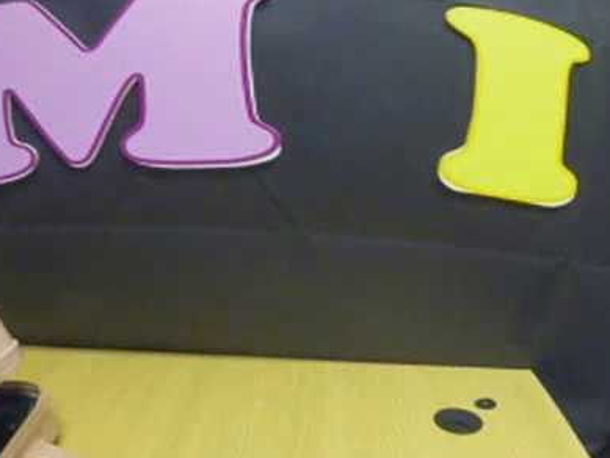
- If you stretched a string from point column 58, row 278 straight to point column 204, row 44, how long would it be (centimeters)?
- Roughly 34.9 cm in a straight line.
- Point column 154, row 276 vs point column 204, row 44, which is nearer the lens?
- Point column 204, row 44 is the nearer one.
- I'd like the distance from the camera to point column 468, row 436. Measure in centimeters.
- Depth: 47.0 cm.
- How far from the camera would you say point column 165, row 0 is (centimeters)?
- Somewhere near 45.4 cm.
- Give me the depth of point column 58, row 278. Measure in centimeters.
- I'd estimate 54.7 cm.
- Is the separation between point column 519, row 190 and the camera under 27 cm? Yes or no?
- No.
